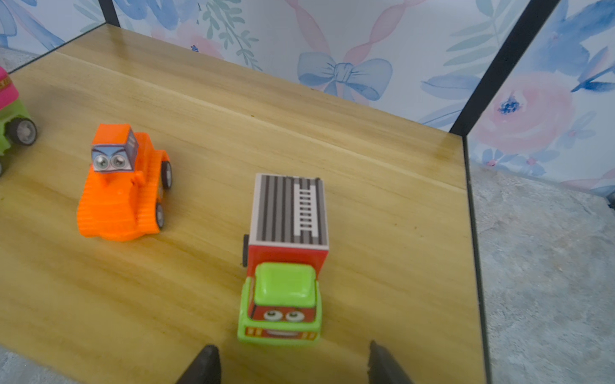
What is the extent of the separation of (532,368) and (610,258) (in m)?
0.23

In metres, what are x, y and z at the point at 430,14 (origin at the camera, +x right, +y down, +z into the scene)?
(0.156, -0.212, 0.378)

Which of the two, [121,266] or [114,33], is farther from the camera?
[114,33]

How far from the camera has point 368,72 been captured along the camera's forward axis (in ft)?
1.44

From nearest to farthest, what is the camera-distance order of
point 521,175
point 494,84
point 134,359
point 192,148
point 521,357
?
1. point 134,359
2. point 192,148
3. point 494,84
4. point 521,357
5. point 521,175

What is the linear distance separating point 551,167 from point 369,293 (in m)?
0.54

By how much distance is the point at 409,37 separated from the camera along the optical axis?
399 millimetres

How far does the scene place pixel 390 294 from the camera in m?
0.12

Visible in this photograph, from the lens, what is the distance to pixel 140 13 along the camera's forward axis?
0.43m

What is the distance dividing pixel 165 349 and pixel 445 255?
12.8 centimetres

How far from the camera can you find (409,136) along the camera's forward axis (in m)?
0.20

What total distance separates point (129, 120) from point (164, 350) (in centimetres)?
12.6

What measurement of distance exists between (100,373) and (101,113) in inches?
5.34

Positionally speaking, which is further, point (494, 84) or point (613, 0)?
point (613, 0)

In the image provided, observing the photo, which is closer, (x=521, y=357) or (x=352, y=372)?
(x=352, y=372)

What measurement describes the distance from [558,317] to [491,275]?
75 millimetres

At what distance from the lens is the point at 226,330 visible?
0.10m

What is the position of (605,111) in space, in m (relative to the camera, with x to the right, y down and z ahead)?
(0.420, -0.106, 0.427)

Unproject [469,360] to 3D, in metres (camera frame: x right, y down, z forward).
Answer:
(0.064, 0.063, 0.114)

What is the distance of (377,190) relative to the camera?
0.16 m

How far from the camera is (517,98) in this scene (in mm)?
434

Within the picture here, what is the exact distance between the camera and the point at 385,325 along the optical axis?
0.380ft

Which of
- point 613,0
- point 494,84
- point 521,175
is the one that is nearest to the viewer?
point 494,84
